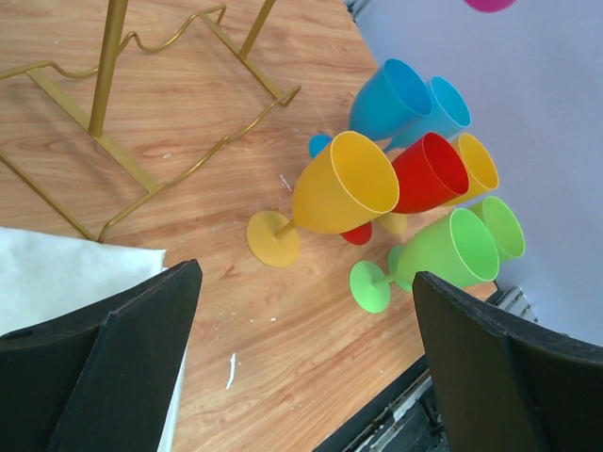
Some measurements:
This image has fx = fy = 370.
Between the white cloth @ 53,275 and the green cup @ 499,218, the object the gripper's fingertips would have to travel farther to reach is the green cup.
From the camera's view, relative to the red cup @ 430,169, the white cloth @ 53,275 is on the left.
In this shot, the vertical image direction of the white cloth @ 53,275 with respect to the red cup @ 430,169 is down.
